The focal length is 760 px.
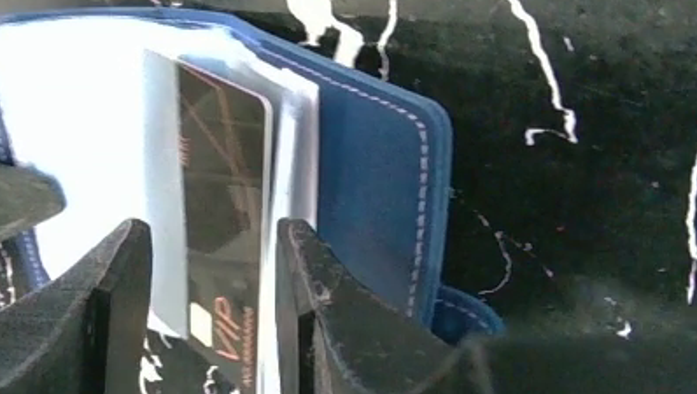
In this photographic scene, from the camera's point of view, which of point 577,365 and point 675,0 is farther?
point 675,0

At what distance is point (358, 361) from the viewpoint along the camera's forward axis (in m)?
0.079

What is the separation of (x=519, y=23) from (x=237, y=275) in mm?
91

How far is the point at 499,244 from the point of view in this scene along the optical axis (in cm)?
17.8

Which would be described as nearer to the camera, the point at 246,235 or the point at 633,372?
the point at 633,372

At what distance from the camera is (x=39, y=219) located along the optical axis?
220 mm

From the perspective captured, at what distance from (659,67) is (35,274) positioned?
0.664 feet

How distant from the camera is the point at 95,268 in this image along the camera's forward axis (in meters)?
0.111

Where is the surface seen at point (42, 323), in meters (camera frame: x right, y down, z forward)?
(-0.037, 0.015, 0.088)

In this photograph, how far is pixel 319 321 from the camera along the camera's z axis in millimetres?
94

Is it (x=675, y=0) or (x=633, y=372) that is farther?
(x=675, y=0)

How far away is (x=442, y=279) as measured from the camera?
7.50 inches

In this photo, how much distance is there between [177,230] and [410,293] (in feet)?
0.226

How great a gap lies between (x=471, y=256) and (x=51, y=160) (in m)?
0.121

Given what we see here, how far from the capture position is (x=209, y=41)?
0.582 feet

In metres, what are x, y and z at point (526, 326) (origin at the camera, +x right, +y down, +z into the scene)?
(0.040, 0.030, 0.184)

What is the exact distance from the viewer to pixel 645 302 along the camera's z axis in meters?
0.166

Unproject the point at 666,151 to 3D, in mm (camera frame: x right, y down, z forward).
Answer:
(59, -9, 151)

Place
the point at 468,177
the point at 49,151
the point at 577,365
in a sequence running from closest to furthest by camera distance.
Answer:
the point at 577,365 → the point at 468,177 → the point at 49,151

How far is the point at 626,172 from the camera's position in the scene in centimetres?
15.6

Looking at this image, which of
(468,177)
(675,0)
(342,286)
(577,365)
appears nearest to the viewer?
(577,365)

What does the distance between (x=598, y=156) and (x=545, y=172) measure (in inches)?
0.44

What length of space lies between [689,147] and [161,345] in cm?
18.6
